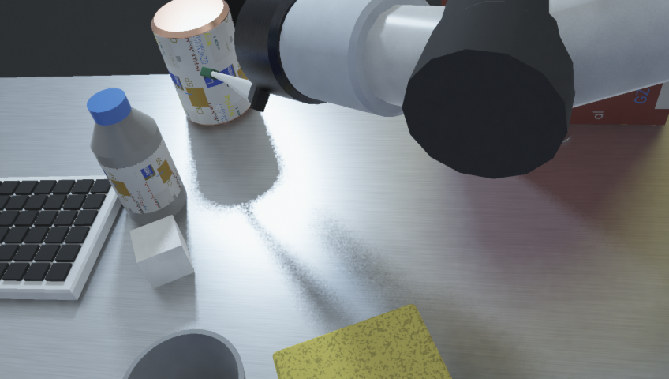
If I drew a straight line from the block seen at column 161, row 252 to the bottle seen at column 135, row 158, how long would it be?
A. 65.4cm
B. 32.3cm
C. 16.0cm
D. 7.9cm
-> D
The block seen at column 161, row 252 or the can seen at column 196, row 46, farther from camera?
A. the block
B. the can
-> B
Which is farther away in this picture, point column 56, row 156 or point column 136, row 176?
A. point column 136, row 176
B. point column 56, row 156
-> B
Looking at this photo, what's the depth of point column 160, row 322?
A. 30.0cm
B. 45.1cm
C. 67.6cm
-> B
Of the two, point column 345, row 359 and the bottle seen at column 135, row 158, which one is farther back?
A. the bottle seen at column 135, row 158
B. point column 345, row 359
-> A
Say which is more distant from the camera: point column 599, row 115 or point column 20, row 78.
A. point column 20, row 78
B. point column 599, row 115
-> A
